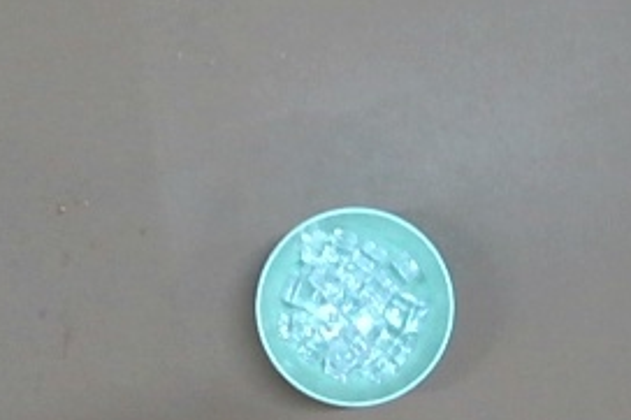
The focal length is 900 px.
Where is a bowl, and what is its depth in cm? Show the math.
Location: (356, 302)
Opposite edges: (354, 207), (354, 407)
Span in the image = 407 − 207 = 200 px
True span ≈ 13.7 cm
Distance = focal length × true span / span in the image = 900 × 13.7 / 200 = 61.6 cm
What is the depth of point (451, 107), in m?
0.662
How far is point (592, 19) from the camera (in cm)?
66.8
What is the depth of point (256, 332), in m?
0.653
